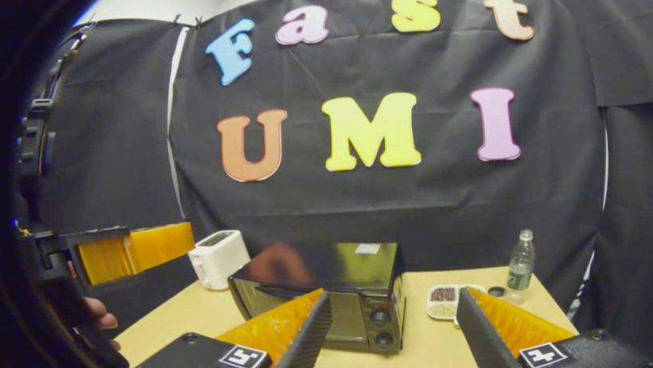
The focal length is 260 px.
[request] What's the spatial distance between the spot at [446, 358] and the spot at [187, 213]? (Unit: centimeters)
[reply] I get 113.4cm.
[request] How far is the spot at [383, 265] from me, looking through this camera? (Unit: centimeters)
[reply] The camera is 45.8cm from the spot at [383, 265].
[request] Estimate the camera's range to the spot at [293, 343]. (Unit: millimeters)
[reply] About 89mm from the camera.
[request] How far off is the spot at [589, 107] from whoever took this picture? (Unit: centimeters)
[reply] I'd estimate 52.4cm.
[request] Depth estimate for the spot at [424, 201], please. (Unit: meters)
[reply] 0.849m.
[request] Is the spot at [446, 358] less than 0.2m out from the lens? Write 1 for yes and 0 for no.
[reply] 0
